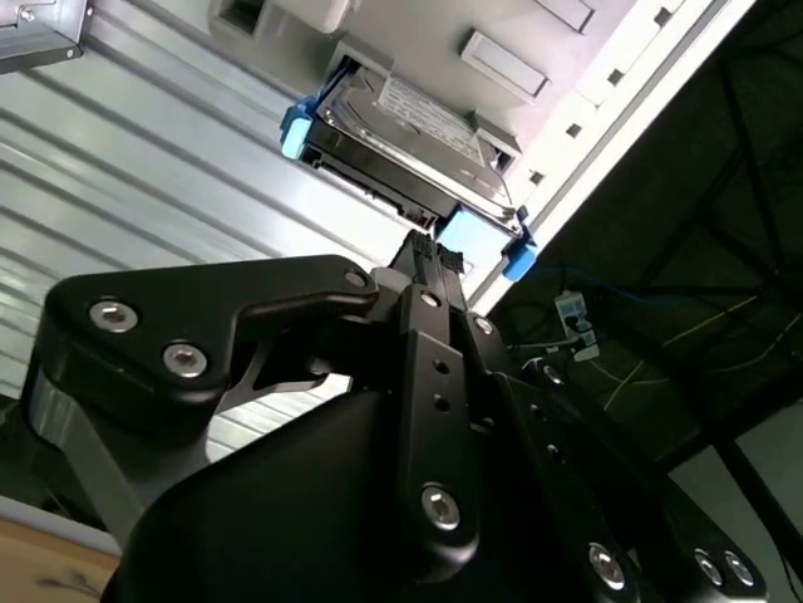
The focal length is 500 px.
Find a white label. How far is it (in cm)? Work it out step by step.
Pixel: (399, 99)
Edges: (382, 89), (481, 150)
Span in the image = sqrt((481 - 382)^2 + (150 - 89)^2) = 116 px
Physical span: about 6.2 cm
Distance from the camera = focal length * physical span / span in the image = 500 * 6.2 / 116 = 26.7 cm
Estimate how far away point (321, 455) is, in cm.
7.2
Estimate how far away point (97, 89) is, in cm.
33.5
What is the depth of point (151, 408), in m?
0.07
